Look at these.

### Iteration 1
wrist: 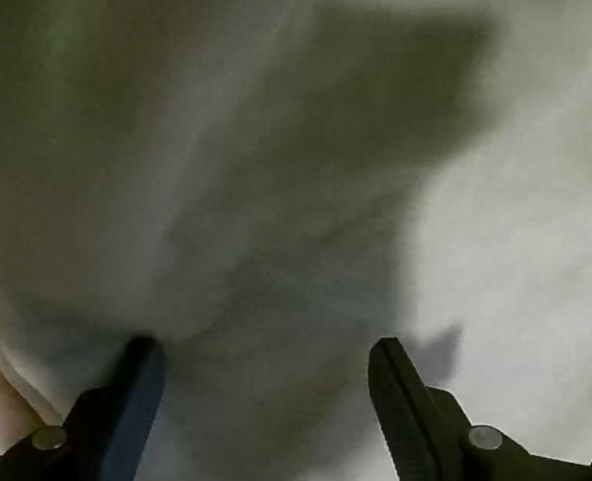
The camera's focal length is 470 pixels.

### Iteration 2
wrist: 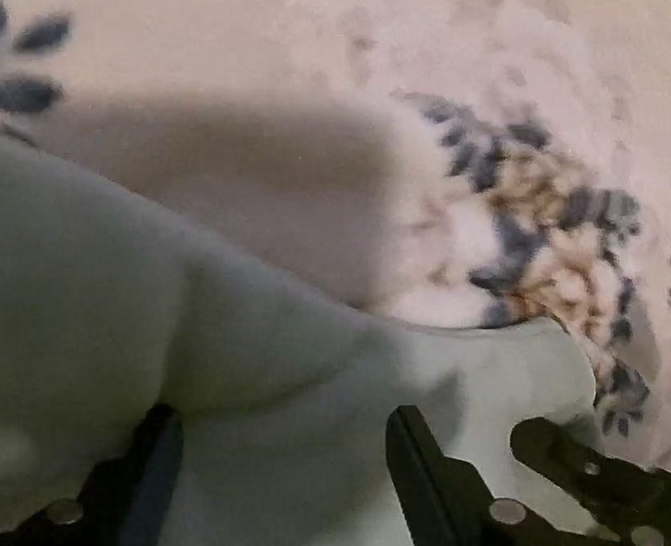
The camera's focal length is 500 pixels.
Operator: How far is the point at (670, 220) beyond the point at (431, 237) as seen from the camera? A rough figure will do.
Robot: Just about 5 inches.
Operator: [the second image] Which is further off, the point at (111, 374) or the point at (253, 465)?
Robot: The point at (253, 465) is further.
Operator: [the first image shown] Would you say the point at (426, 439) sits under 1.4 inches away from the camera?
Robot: no
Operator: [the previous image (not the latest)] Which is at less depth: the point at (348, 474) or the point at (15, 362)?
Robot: The point at (15, 362) sits closer.
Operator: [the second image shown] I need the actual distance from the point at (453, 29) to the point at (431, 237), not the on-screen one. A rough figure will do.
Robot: They're about 4 inches apart.
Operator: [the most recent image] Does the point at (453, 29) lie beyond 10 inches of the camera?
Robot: no
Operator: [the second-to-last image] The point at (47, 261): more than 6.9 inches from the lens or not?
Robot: no
